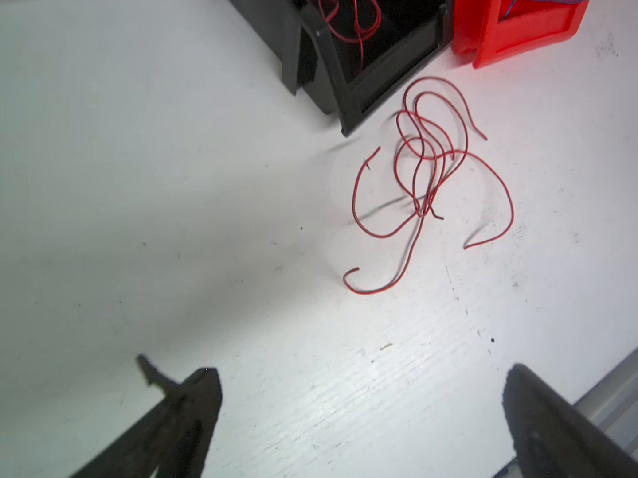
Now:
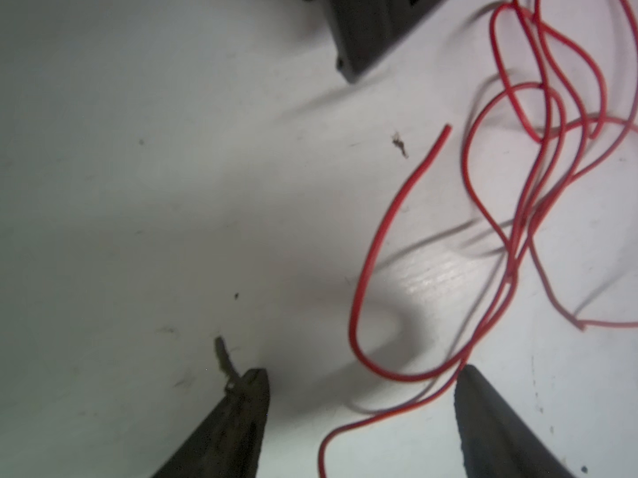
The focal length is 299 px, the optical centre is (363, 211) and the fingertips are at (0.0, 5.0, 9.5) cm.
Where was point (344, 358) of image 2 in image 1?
[350, 260]
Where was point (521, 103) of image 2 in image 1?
[413, 147]
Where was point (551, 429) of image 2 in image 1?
[466, 311]
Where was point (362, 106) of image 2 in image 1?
[350, 150]
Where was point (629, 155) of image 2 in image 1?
[474, 167]
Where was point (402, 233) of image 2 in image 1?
[372, 202]
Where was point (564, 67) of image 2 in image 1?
[432, 132]
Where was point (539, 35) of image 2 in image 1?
[418, 120]
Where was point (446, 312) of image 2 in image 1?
[398, 239]
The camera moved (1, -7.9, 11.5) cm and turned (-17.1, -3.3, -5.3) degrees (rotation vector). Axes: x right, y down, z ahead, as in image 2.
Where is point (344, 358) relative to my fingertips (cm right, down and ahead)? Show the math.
Same point in image 1: (350, 260)
Lens distortion: small
Without the rotation = (350, 260) rotated by (17.1, 3.3, 5.3) degrees = (367, 170)
Shift in y = 170 - 358 = -188 px
Pixels from centre = 170 - 211 = -41 px
Depth = (focal length × move down - pixels from centre × move ahead) / shift = (299 × (-7.9) - (-41) × 11.5) / (-188) = (-2362.1 - (-471.5)) / (-188) = -1890.6 / (-188) = 10.1 cm
Right of the camera ≈ -0.6 cm
Down from the camera ≈ 4.7 cm
Offset = (right, down, depth) - fingertips = (-0.6, 4.7, 10.1) - (0.0, 5.0, 9.5) = (-0.6, -0.3, 0.6) cm
Between the fingers? maybe
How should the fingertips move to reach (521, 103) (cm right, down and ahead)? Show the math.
Same point in image 1: (413, 147)
Lens distortion: small
Without the rotation = (413, 147) rotated by (17.1, 3.3, 5.3) degrees = (449, 49)
Shift in x = 449 - 521 = -72 px
Pixels from centre = 449 - 363 = 86 px
Depth = (focal length × move right - pixels from centre × move ahead) / shift = (299 × 1 - 86 × 11.5) / (-72) = (299 - 989) / (-72) = -690 / (-72) = 9.6 cm
Right of the camera ≈ 5.1 cm
Down from the camera ≈ -3.2 cm
Offset = (right, down, depth) - fingertips = (5.1, -3.2, 9.6) - (0.0, 5.0, 9.5) = (5.1, -8.2, 0.1) cm
Between the fingers? no
